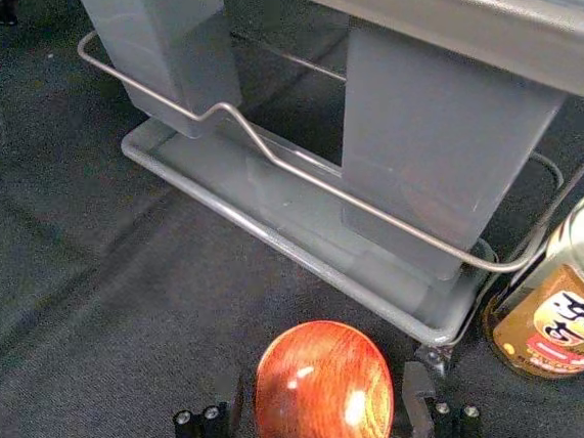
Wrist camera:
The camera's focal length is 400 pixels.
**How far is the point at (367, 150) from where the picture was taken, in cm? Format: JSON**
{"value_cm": 14.6}

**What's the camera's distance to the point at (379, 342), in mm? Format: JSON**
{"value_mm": 209}

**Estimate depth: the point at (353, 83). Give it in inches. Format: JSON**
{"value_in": 5.0}

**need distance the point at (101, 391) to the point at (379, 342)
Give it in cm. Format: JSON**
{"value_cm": 14.3}

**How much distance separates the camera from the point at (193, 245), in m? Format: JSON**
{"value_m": 0.243}

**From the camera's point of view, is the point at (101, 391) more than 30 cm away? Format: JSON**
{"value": false}

